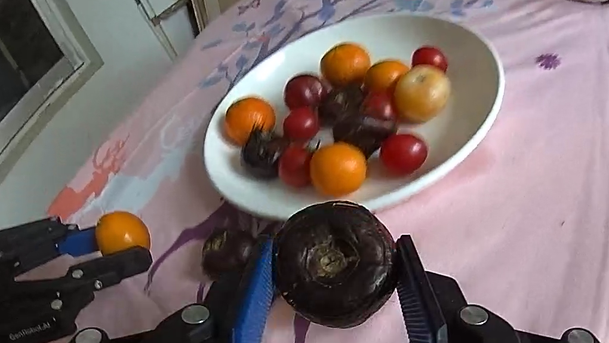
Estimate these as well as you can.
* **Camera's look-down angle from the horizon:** 41°
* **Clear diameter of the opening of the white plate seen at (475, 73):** 24.6 centimetres
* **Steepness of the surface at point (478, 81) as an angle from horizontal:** 39°
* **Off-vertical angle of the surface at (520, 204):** 90°
